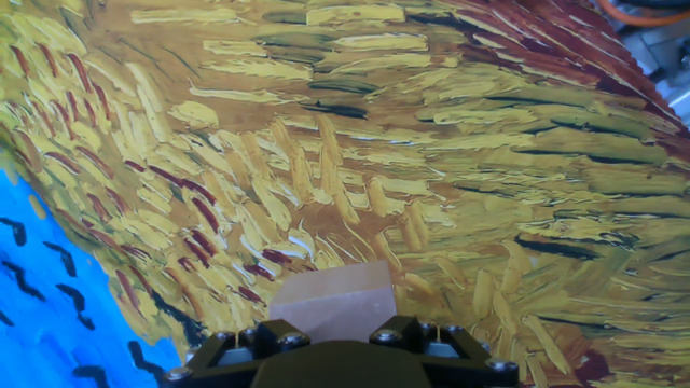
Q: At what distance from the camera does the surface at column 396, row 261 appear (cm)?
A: approximately 39 centimeters
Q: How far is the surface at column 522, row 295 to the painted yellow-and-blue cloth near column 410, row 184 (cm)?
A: approximately 12 centimeters
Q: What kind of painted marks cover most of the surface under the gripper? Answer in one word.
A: Brushstrokes
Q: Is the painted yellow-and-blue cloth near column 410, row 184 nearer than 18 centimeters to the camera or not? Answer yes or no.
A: no
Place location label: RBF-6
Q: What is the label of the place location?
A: The place location is labelled RBF-6.
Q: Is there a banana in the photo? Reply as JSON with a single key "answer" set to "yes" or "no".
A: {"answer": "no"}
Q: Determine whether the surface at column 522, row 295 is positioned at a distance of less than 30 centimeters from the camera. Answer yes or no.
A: no
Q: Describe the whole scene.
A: A surface covered with a painting-like design of thick brush strokes fills most of the view. A pale, plain block sits at the bottom centre, by the dark fingers of a gripper. Some cluttered items can be partly seen in the top right corner.
